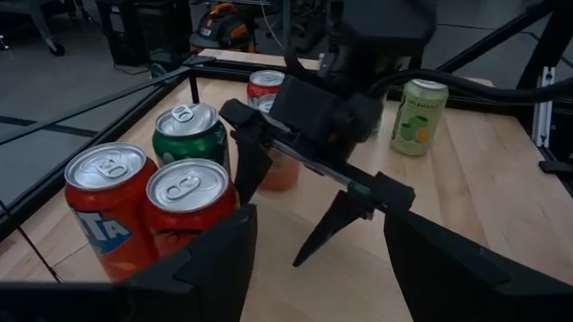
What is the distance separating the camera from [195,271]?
0.063 meters

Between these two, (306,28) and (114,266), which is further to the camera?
(306,28)

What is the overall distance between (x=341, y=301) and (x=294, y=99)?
7.51 inches

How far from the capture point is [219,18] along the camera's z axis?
7.714 ft

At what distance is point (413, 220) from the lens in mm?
90

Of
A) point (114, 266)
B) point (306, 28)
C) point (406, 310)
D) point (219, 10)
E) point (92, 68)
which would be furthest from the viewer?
point (306, 28)

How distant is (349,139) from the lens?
0.256 m

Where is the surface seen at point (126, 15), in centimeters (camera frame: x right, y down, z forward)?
(-140.6, -127.9, 287.2)

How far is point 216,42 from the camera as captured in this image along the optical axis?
230.0 centimetres

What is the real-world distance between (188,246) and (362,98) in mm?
195

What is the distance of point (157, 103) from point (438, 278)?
27.06 inches

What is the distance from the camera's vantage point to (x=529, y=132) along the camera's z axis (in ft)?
1.999

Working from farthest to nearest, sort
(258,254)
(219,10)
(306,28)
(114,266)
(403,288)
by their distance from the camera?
(306,28) > (219,10) > (258,254) > (114,266) > (403,288)

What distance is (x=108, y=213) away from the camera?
0.744 feet

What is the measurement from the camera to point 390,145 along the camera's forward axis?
0.565 metres

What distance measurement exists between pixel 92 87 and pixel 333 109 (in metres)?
3.086

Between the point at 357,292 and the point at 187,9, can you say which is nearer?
the point at 357,292

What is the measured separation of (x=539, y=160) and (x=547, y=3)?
272mm

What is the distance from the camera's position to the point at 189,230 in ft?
0.687

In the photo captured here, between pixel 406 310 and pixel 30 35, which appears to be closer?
pixel 406 310

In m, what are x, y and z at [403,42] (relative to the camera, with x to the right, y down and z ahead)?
(0.076, -0.077, 0.210)

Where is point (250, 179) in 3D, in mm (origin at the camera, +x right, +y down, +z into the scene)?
(-33, 17, 296)

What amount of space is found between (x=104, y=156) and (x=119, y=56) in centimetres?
337.3
